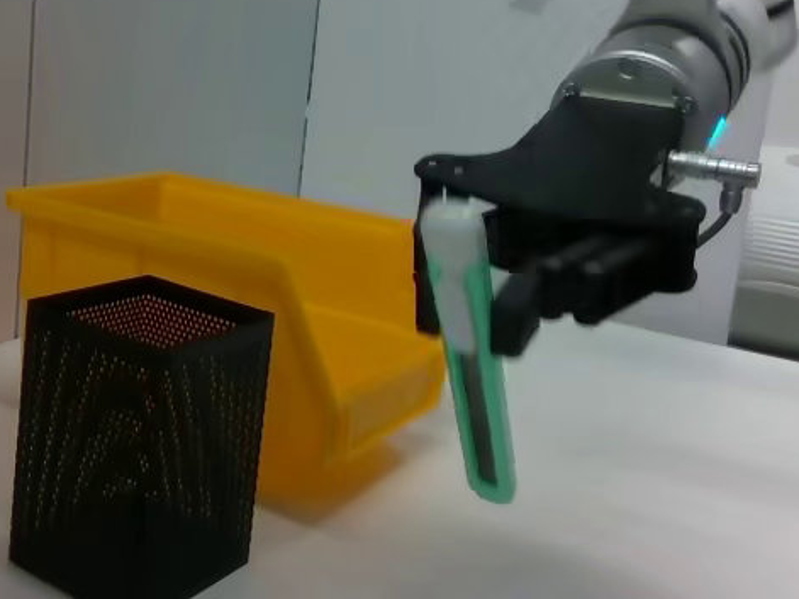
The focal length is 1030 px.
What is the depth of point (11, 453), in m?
0.52
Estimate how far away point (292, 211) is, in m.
0.61
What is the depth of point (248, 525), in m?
0.43
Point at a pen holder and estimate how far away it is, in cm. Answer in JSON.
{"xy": [146, 369], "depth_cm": 36.8}
